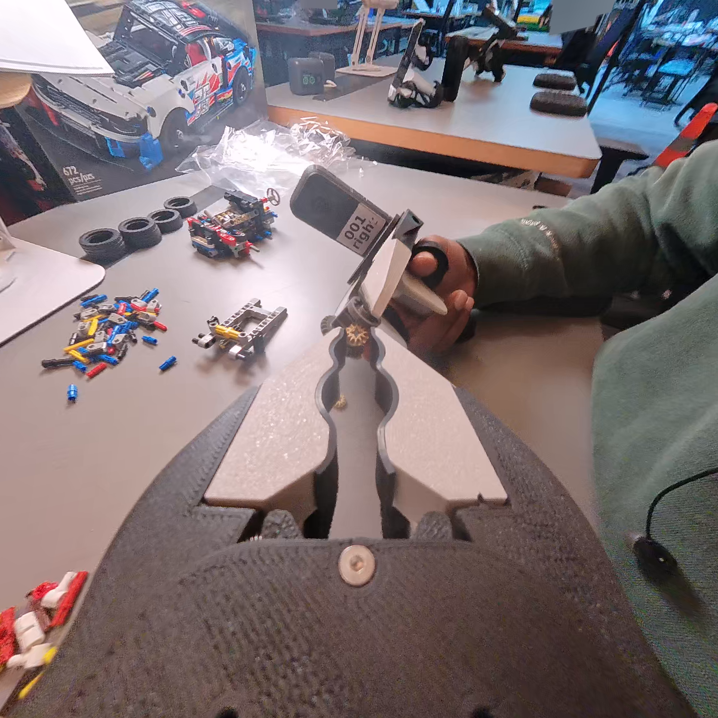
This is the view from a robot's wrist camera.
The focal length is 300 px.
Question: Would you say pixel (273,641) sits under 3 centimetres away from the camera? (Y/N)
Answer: N

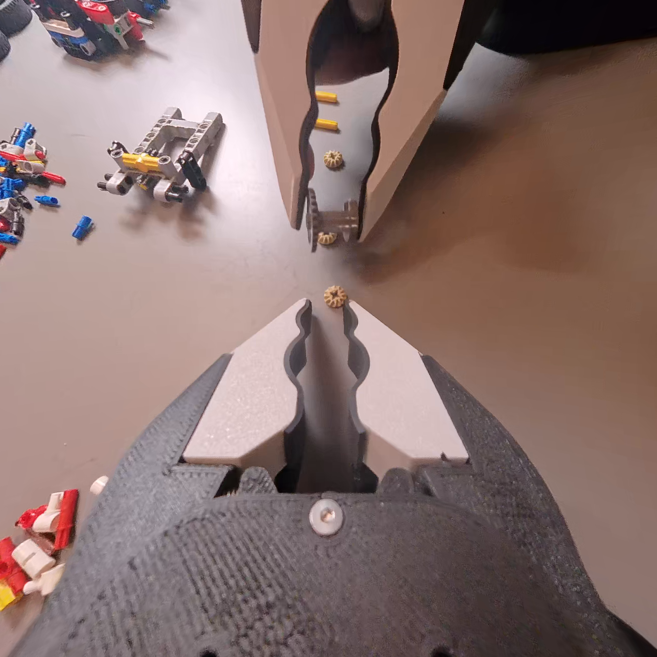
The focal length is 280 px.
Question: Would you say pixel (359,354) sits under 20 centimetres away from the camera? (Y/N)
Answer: Y

